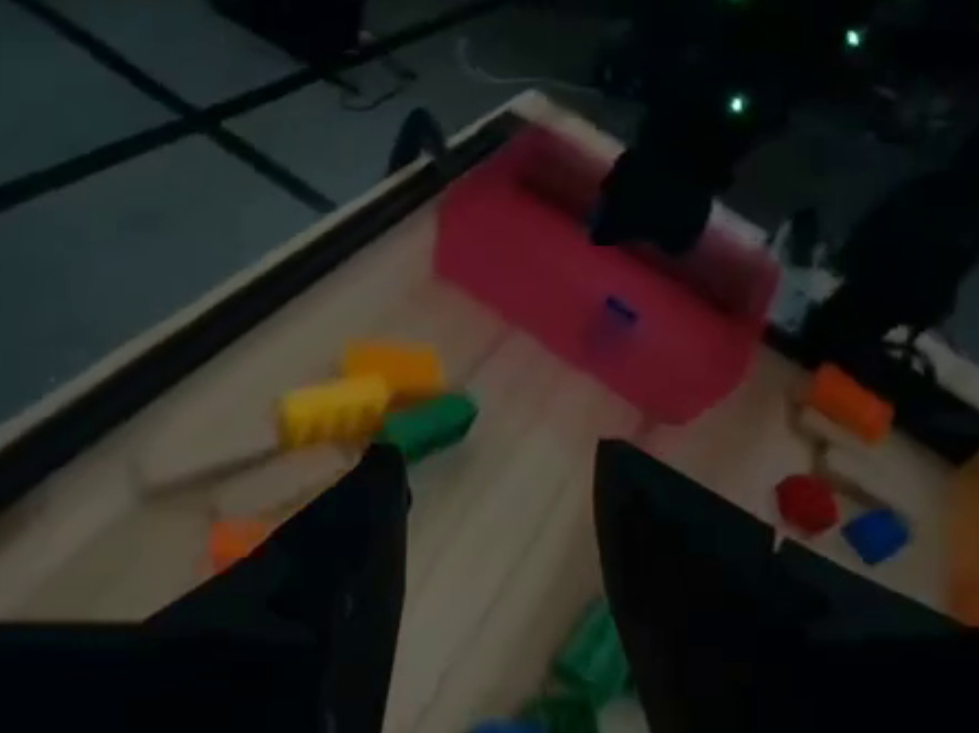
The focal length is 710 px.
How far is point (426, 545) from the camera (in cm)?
40.7
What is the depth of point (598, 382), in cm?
53.9
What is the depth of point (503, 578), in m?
0.409
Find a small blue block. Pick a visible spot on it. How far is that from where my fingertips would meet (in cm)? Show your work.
Where the fingertips would meet: at (512, 486), depth ≈ 11.0 cm
Small blue block: at (876, 532), depth ≈ 50.3 cm
Forward = object depth − fingertip depth = 50.3 − 11.0 = 39.3 cm
Right of the fingertips ≈ 29.7 cm
Down from the fingertips ≈ 10.2 cm
Total distance = √(forward² + right² + down²) = √(39.3² + 29.7² + 10.2²) = 50.3 cm
